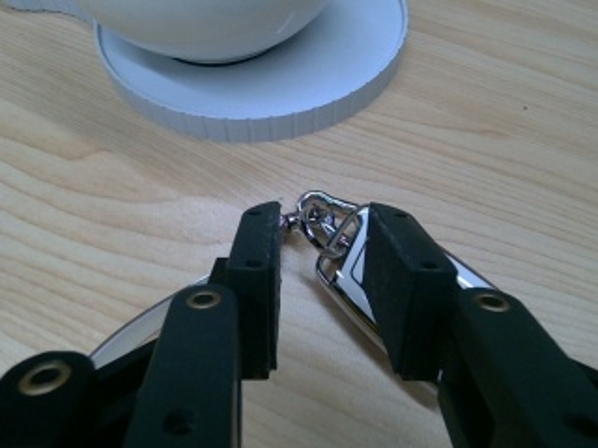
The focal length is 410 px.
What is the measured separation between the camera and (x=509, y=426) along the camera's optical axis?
2.09 inches

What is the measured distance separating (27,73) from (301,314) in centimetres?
19.7

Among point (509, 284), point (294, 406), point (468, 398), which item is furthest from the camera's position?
point (509, 284)

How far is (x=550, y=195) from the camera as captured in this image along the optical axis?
0.585 ft

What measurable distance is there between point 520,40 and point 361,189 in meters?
0.143

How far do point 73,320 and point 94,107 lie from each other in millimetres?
110

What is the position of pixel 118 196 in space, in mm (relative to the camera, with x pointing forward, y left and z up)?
(175, 78, 12)

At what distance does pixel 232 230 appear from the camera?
0.549 feet

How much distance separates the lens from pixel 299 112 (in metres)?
0.183

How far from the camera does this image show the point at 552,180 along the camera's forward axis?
18.2cm

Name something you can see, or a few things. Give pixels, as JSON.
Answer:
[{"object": "small silver key ring clasp", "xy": [320, 211]}]

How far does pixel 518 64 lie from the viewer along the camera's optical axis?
8.66 inches

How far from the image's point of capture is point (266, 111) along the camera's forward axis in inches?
7.17

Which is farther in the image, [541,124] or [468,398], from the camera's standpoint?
[541,124]

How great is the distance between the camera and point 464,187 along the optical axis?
179mm

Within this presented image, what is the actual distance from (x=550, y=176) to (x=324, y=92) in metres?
0.109

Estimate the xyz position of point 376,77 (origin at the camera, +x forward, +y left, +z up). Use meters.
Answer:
(0.196, -0.037, 0.071)

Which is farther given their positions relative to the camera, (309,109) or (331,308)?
(309,109)
